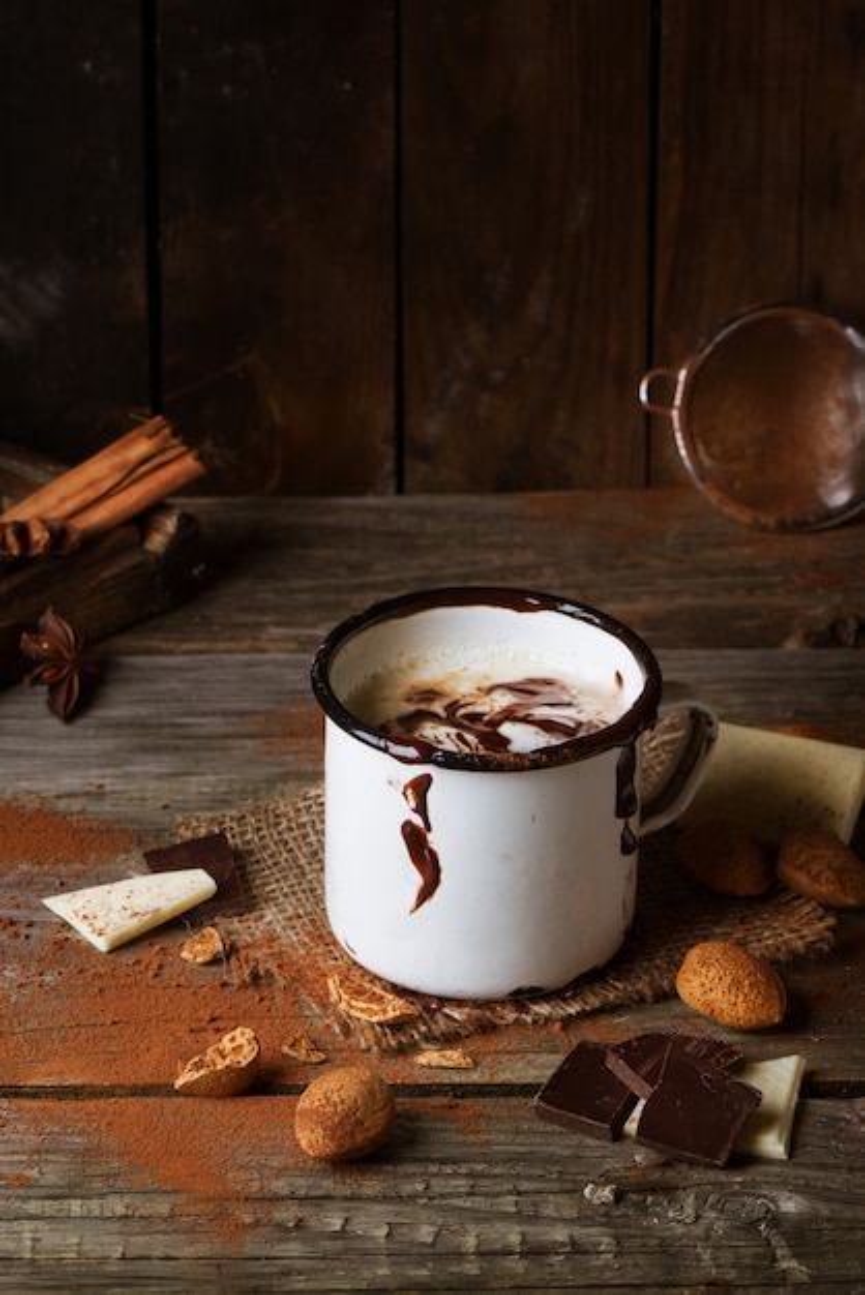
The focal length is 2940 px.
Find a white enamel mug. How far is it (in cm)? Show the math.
Pixel: (491, 787)
Opposite edges: (462, 998), (516, 592)
Apparent size = √((516 - 462)² + (998 - 592)²) = 410 px
Actual size ≈ 9.3 cm
Depth = focal length × actual size / apparent size = 2940 × 9.3 / 410 = 66.7 cm
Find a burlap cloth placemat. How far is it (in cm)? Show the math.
Pixel: (625, 979)
Opposite edges: (228, 917), (824, 948)
Apparent size = √((824 - 228)² + (948 - 917)²) = 597 px
Actual size ≈ 14.3 cm
Depth = focal length × actual size / apparent size = 2940 × 14.3 / 597 = 70.4 cm
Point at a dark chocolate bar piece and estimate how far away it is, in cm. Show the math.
Pixel: (654, 1051)
Opposite edges: (607, 1064), (733, 1045)
Apparent size = √((733 - 607)² + (1064 - 1045)²) = 127 px
Actual size ≈ 2.8 cm
Depth = focal length × actual size / apparent size = 2940 × 2.8 / 127 = 64.8 cm
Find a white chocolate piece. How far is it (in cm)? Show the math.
Pixel: (768, 1111)
Opposite edges: (623, 1136), (797, 1097)
Apparent size = √((797 - 623)² + (1136 - 1097)²) = 178 px
Actual size ≈ 3.9 cm
Depth = focal length × actual size / apparent size = 2940 × 3.9 / 178 = 64.4 cm
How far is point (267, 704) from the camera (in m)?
0.818
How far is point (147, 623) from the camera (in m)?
0.874
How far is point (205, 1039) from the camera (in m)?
0.664
